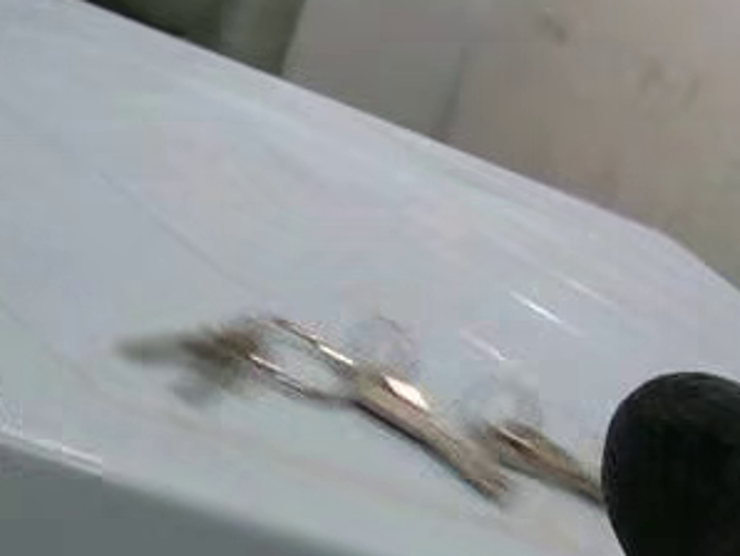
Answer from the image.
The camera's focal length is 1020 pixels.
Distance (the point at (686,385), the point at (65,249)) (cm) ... 27
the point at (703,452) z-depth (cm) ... 9
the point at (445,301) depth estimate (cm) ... 49
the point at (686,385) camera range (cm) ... 10
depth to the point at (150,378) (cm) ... 28
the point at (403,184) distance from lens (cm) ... 74
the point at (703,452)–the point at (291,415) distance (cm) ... 21
